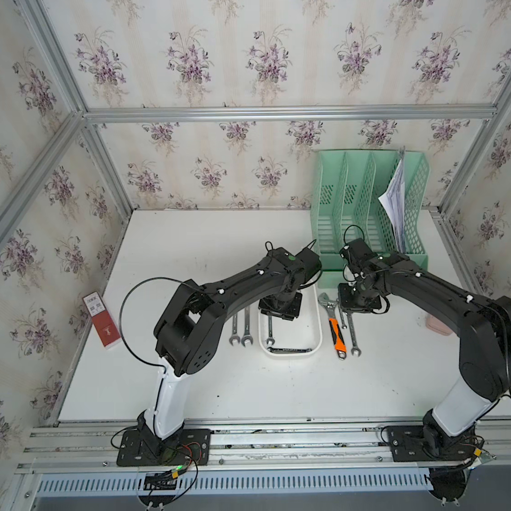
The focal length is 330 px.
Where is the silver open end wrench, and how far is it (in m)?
(355, 349), 0.893 m
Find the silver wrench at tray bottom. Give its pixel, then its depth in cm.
(274, 350), 89.2 cm
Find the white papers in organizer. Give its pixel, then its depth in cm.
(393, 197), 88.3 cm
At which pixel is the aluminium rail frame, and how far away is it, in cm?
(245, 455), 74.1 cm
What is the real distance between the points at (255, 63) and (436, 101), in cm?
53.6
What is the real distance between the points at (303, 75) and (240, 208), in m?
0.53
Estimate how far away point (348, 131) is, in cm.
104.5
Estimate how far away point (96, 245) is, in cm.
107.3
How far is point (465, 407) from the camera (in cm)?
56.8
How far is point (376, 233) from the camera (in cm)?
116.1
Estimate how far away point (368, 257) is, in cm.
73.3
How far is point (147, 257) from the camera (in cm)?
109.3
